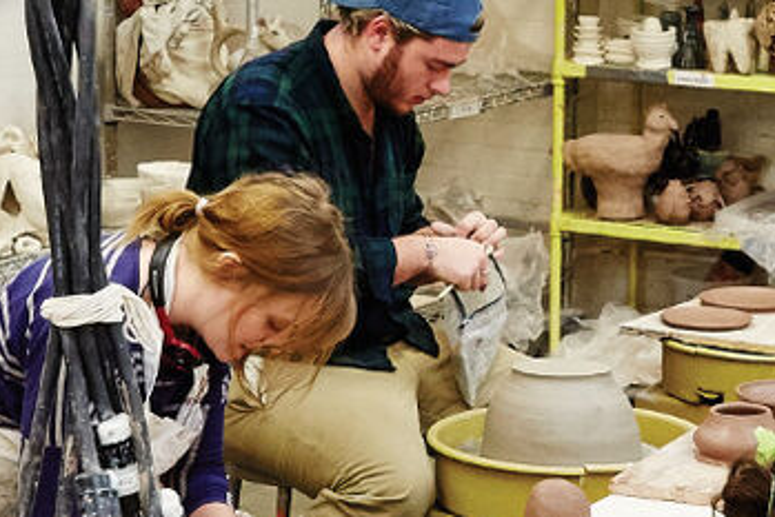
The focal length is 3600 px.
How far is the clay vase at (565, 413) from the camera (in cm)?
375.8
